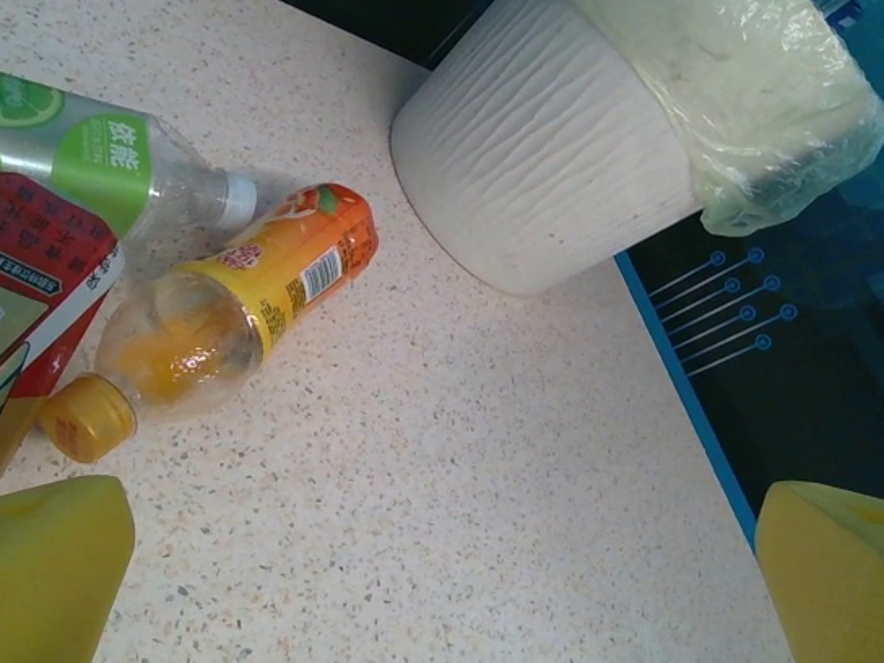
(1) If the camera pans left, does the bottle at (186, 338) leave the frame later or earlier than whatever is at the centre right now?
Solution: later
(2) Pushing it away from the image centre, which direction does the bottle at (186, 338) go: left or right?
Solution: left
